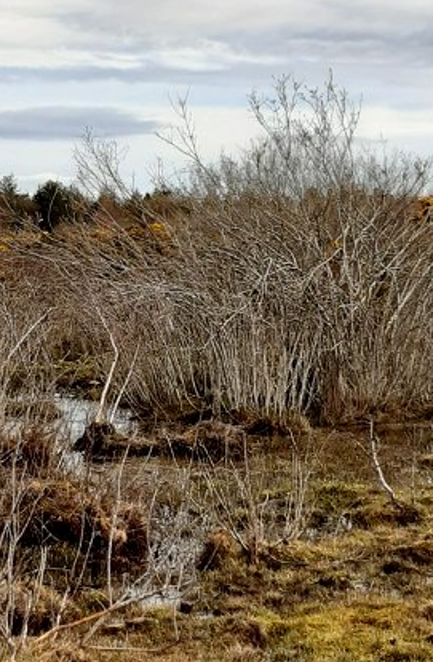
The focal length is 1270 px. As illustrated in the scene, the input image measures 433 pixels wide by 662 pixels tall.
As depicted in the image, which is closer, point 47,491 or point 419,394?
point 47,491

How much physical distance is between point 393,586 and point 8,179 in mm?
28039

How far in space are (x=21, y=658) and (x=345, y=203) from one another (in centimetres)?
849

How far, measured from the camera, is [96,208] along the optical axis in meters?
19.6

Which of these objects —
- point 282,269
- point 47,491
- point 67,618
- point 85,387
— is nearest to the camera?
point 67,618

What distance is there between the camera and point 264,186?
14682 mm

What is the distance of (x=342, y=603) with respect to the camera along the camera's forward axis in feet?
24.9

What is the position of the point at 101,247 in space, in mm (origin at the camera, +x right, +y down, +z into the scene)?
(-1392, -1015, 15363)

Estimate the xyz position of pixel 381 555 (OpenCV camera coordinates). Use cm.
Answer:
(107, 145, 854)

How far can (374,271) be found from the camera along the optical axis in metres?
13.7

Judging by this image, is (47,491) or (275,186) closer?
(47,491)

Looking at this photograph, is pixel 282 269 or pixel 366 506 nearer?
pixel 366 506

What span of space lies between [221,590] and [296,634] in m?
0.93

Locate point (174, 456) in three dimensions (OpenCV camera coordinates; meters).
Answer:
(-0.39, 1.14, 11.86)

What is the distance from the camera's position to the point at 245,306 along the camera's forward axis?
12680 millimetres

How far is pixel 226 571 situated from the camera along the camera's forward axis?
323 inches

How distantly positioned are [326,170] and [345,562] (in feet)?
22.3

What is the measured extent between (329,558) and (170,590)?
1.18 meters

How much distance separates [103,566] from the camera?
8622 mm

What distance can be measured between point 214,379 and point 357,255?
2.01 m

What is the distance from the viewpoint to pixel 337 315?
13.7 m

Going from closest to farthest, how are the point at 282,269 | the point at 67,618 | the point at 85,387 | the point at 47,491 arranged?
1. the point at 67,618
2. the point at 47,491
3. the point at 282,269
4. the point at 85,387

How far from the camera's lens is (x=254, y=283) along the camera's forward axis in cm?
1318
